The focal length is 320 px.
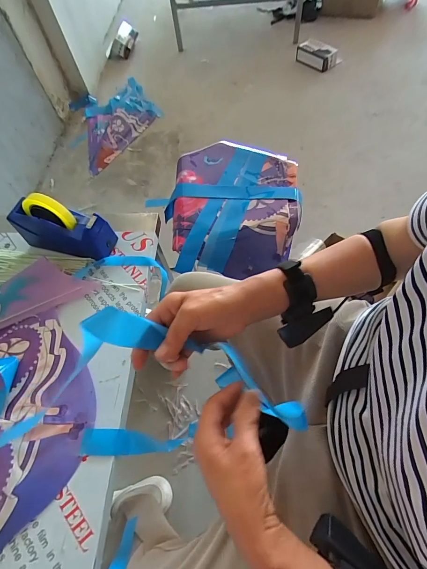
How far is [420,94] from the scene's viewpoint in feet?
4.807

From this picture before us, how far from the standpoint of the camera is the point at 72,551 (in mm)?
452

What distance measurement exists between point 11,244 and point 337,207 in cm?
117.4

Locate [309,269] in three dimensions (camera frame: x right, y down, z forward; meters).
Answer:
(0.114, -0.018, 0.376)

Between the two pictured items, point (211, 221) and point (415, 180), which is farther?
point (415, 180)

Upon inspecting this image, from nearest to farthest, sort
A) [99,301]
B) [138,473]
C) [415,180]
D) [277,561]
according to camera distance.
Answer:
[277,561]
[99,301]
[138,473]
[415,180]

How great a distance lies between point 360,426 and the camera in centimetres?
33.7

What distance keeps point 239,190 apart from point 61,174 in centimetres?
120.3

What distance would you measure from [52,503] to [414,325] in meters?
0.557

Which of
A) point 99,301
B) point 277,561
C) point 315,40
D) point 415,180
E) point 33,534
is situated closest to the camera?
point 277,561

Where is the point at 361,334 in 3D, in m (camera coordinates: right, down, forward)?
(0.194, 0.066, 0.415)

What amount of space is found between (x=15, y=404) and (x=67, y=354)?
117 millimetres

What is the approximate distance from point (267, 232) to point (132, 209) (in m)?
0.947

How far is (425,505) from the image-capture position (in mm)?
231

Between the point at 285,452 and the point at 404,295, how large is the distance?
0.885ft

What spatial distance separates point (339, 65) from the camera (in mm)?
1724

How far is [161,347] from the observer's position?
0.344 m

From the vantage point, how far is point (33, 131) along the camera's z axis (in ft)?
4.828

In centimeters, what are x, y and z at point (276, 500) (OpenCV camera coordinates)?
(8.1, 28.1, 41.0)

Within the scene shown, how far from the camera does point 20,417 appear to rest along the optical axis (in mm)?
552

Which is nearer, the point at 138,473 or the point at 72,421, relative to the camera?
the point at 72,421

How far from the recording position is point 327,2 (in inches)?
76.67

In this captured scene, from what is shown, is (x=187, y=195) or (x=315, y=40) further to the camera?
(x=315, y=40)
